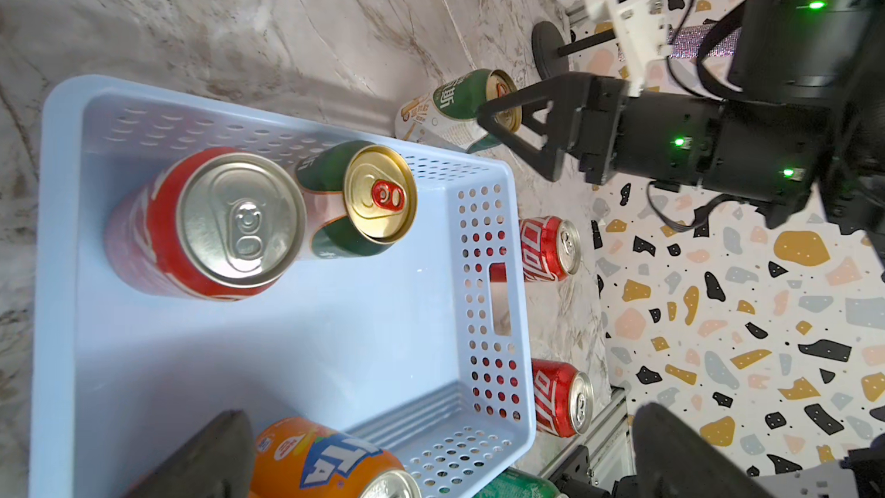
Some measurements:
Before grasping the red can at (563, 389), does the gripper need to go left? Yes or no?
no
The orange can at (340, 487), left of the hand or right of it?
left
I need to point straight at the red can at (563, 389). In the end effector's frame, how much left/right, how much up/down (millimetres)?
117 mm right and 230 mm down
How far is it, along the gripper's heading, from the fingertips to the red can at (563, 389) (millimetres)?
198 mm
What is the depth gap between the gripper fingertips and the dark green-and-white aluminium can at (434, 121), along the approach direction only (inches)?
10.9 in
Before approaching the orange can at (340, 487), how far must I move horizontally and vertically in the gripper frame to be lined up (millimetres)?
50 mm left and 118 mm down
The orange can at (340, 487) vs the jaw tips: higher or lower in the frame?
lower
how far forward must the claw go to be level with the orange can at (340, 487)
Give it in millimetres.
53 mm
